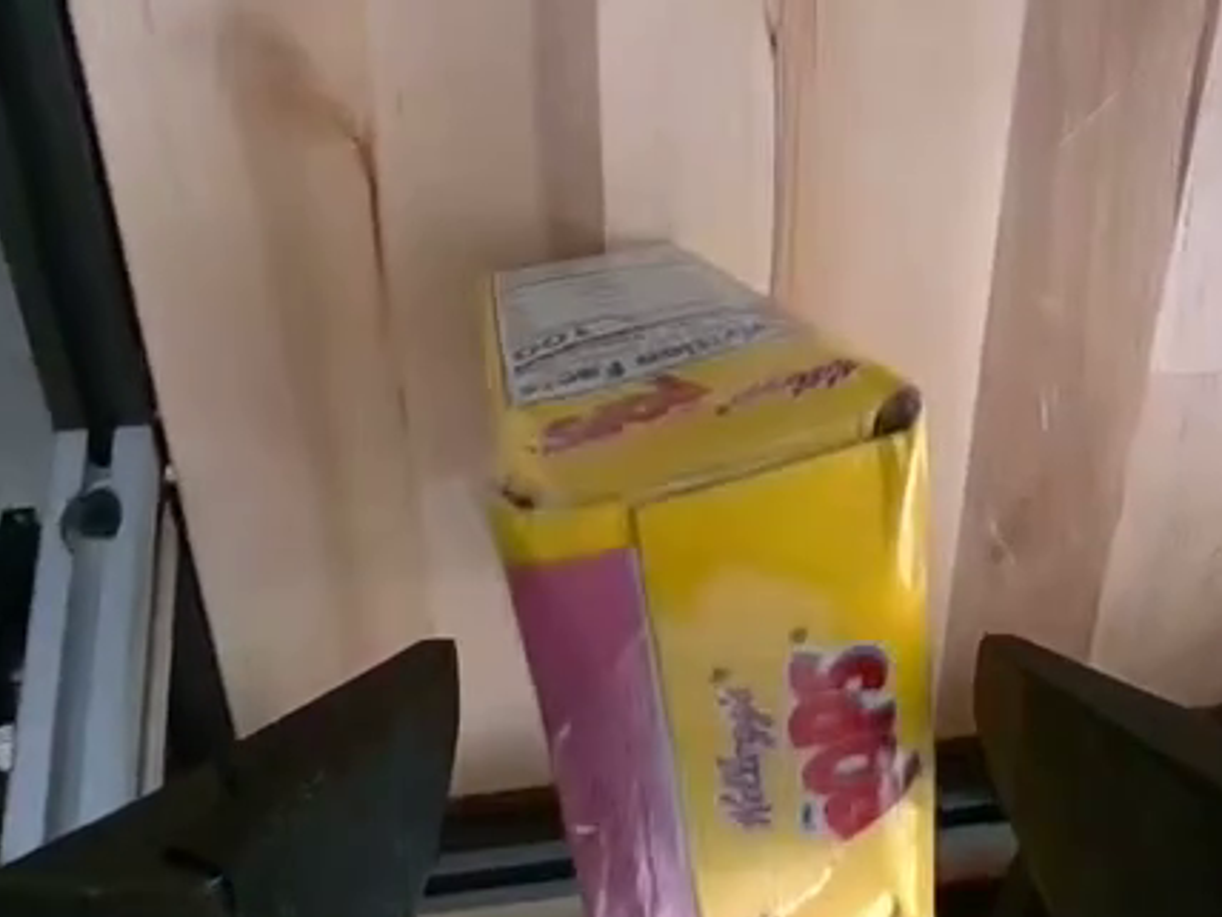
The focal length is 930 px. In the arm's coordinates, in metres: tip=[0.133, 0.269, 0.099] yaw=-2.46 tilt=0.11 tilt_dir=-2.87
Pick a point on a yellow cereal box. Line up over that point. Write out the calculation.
Yellow cereal box: at (709, 615)
Going straight down, the gripper lands at: (732, 673)
Error right in the picture ≈ -0.006 m
Error up in the picture ≈ 0.016 m
Picture right, in the arm's axes = (cos(yaw), sin(yaw)) = (cos(-2.46), sin(-2.46)) = (-0.777, -0.630)
Picture up, in the arm's axes = (-sin(yaw), cos(yaw)) = (0.630, -0.777)
Move = error right × picture right + error up × picture up = -0.006 × (-0.777, -0.630) + 0.016 × (0.630, -0.777) = (0.015, -0.009) m
New position = tip + move = (0.133, 0.269) + (0.015, -0.009) = (0.148, 0.260) m
Length of the move = √(0.015² + (-0.009)²) = 0.017 m
Lined up before moving (within 0.02 m)? 0.017 < 0.02, so yes
